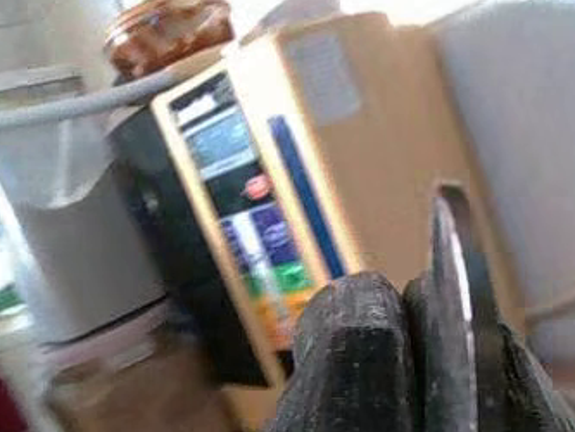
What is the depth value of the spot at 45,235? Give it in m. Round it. About 0.55 meters.
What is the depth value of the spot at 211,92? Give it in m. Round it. About 0.45 meters.
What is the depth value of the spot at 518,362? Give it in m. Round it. About 0.07 meters.
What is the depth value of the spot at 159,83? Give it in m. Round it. About 0.53 meters.
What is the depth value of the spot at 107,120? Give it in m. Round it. About 0.59 meters.
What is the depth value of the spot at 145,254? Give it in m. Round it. About 0.58 meters.
